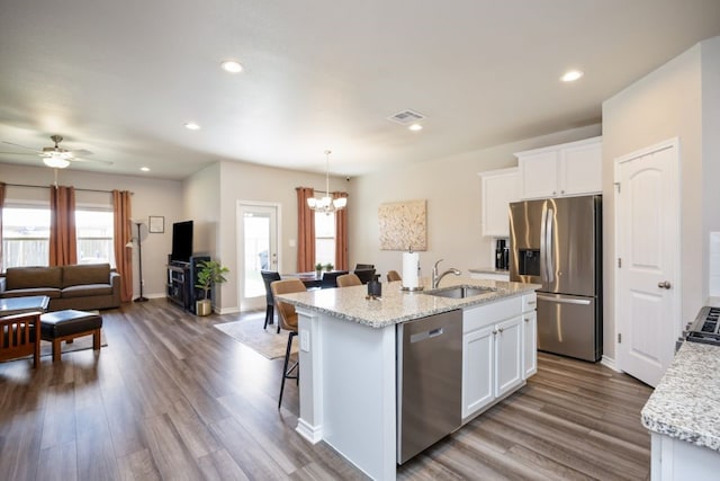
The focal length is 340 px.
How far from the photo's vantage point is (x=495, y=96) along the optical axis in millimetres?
3473

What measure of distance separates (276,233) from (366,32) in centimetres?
507

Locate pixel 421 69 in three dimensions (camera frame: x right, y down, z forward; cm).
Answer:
(52, -146, 291)

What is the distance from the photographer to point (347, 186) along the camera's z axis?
8.09 m

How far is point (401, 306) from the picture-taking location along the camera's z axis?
2.14 m

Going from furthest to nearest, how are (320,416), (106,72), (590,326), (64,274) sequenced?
(64,274) → (590,326) → (106,72) → (320,416)

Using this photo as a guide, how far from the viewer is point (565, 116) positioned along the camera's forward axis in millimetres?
4039

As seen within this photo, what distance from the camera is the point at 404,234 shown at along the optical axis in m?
6.69

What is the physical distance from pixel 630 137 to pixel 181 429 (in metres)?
4.66

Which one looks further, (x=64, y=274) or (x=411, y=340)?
(x=64, y=274)

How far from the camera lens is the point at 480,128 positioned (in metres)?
4.47

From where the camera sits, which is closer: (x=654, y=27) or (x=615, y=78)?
(x=654, y=27)

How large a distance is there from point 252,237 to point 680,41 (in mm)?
6292

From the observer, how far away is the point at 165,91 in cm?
331

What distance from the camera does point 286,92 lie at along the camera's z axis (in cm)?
335

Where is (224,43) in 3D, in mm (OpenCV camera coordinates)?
(-997, -1448, 2510)

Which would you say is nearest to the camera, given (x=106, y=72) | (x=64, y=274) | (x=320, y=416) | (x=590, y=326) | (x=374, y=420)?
(x=374, y=420)

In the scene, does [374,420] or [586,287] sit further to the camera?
[586,287]

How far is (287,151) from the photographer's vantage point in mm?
5570

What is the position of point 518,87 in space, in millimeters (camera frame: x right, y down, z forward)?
(1512, -1463, 3264)

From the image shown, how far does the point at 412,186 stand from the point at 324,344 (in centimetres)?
483

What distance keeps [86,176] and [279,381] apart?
6.80 metres

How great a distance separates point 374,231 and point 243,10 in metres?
5.56
